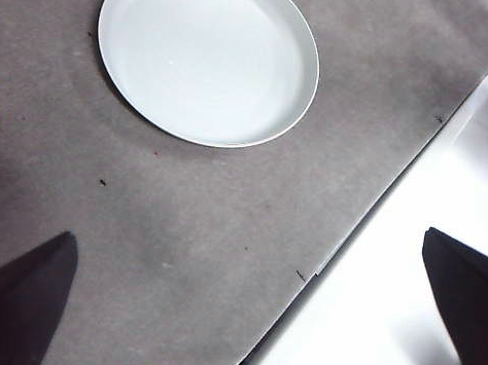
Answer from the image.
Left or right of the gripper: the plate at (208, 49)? left
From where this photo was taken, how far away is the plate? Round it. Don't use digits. sixteen inches
